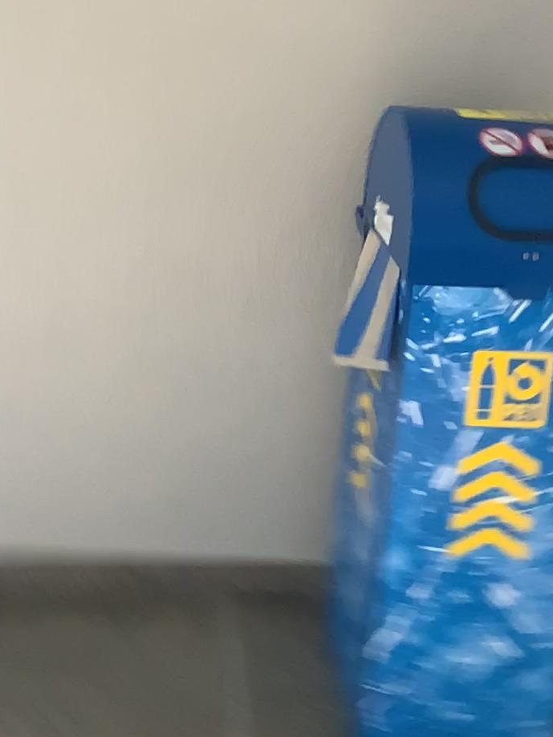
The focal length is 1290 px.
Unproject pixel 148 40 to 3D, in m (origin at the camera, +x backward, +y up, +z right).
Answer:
(-2.28, 0.59, -0.23)

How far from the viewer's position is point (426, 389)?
6.60 ft

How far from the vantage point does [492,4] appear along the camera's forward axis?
2.31 m

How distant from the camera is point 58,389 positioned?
2513 millimetres

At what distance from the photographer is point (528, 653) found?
223cm

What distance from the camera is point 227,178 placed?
239cm

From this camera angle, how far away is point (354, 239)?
95.8 inches

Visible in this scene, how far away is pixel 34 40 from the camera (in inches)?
89.0

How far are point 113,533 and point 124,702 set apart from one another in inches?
15.1

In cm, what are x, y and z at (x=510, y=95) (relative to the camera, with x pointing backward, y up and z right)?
(-237, 51, 44)

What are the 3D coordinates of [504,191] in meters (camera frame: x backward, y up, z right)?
(-1.94, 0.27, 0.35)

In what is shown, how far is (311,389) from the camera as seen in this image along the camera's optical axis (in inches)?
101

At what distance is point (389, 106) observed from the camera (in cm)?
232
